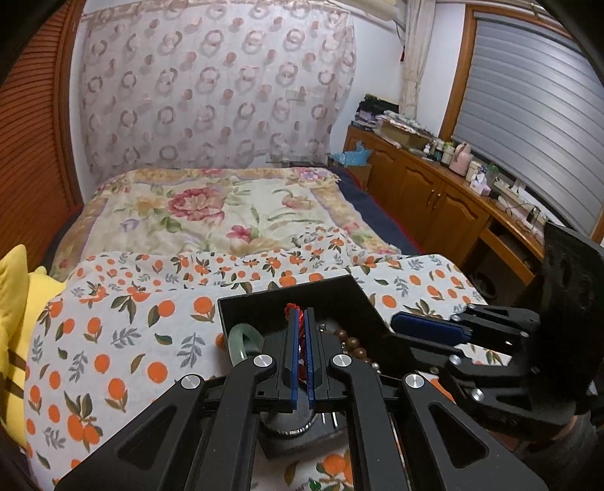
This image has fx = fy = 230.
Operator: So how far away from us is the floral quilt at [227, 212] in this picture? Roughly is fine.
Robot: Around 87cm
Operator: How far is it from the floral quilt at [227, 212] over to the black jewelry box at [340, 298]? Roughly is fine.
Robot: Around 76cm
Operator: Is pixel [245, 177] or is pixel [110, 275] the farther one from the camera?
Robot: Pixel [245, 177]
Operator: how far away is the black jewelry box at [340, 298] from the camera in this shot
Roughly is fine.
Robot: Around 23cm
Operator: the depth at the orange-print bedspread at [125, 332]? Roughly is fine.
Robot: Around 18cm
